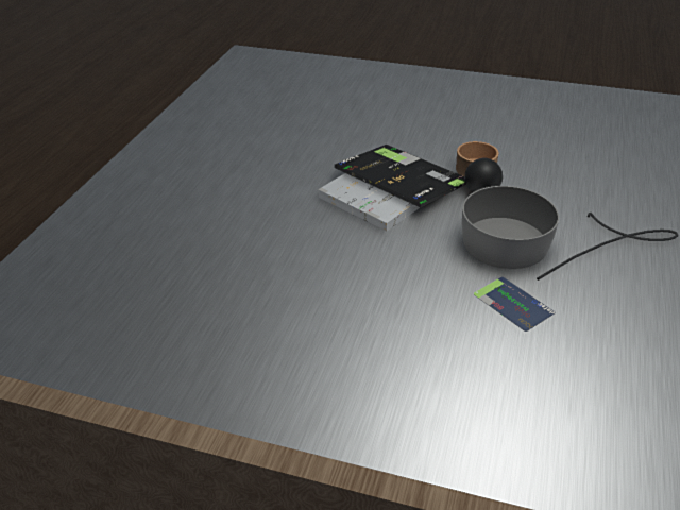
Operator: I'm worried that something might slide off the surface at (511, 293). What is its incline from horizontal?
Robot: ~0°
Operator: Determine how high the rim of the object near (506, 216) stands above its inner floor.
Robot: ~4.9 centimeters
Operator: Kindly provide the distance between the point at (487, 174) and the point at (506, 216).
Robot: ~6.6 centimeters
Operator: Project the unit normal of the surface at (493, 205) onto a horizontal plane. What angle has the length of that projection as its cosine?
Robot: ~7°
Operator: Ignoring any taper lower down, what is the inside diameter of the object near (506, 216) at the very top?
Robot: ~12.1 centimeters
